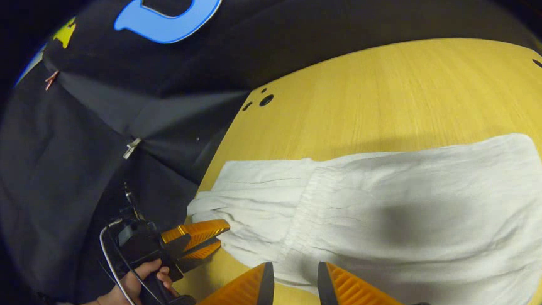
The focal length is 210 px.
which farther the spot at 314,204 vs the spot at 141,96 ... spot at 141,96
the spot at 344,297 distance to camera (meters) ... 0.078
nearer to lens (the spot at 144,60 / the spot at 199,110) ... spot at 144,60
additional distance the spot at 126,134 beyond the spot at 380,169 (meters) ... 0.529
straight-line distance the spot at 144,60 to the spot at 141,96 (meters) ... 0.192
